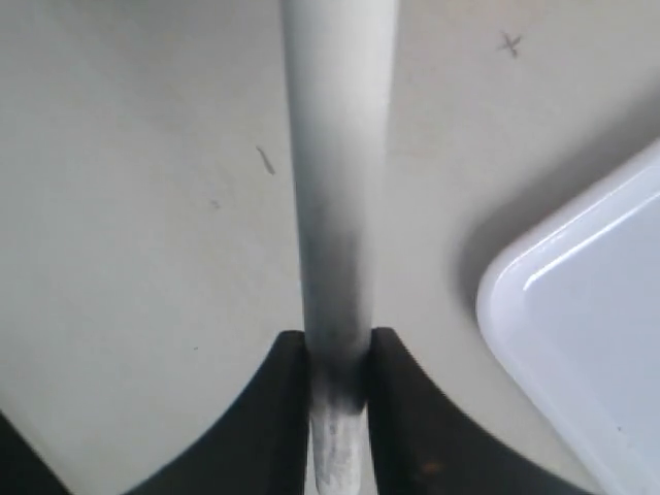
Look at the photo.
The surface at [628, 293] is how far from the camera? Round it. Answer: about 20 cm
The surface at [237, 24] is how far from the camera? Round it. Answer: about 21 cm
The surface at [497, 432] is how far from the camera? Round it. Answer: about 22 cm
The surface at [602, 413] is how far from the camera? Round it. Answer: about 21 cm
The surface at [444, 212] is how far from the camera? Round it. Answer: about 21 cm
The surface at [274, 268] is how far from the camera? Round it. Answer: about 23 cm
